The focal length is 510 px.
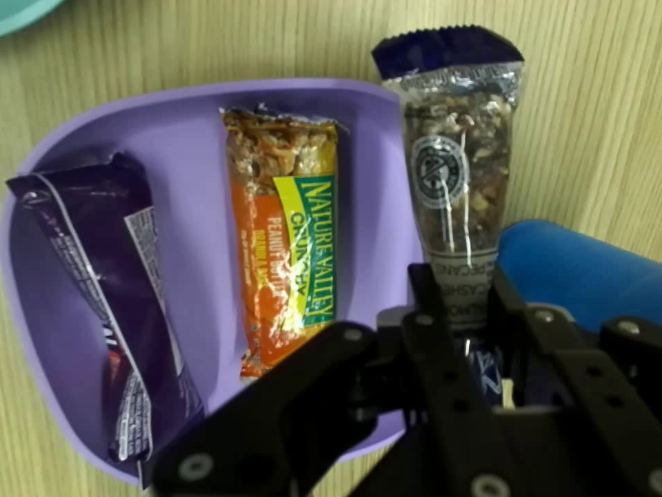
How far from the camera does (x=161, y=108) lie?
0.203 m

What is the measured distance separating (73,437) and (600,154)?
0.909ft

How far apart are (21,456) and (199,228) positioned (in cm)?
14.9

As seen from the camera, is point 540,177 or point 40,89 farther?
point 540,177

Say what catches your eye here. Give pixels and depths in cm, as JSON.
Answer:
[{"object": "purple tray", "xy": [191, 206], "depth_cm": 22.6}, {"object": "nut bar", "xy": [458, 152], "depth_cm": 14.5}, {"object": "granola bar", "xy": [284, 255], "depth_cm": 21.6}, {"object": "blue cup", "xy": [595, 275], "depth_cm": 20.5}, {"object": "purple-wrapped bar", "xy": [133, 290], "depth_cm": 19.7}]

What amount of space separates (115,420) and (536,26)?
0.249m

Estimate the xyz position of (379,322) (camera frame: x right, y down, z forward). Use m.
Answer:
(0.013, 0.020, 0.138)

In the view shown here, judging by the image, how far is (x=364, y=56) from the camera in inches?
8.50

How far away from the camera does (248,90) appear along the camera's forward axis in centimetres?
19.3

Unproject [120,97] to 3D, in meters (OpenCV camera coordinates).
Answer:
(-0.083, -0.060, 0.206)

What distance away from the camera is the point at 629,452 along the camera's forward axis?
7.4 cm

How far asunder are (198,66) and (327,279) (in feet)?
0.336

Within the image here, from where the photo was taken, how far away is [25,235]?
0.649 ft

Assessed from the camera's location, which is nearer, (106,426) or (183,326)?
(106,426)

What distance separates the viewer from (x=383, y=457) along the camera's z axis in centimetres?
8.8

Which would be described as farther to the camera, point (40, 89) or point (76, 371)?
point (76, 371)

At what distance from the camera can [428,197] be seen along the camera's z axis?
0.152m

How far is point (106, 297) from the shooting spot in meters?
0.193
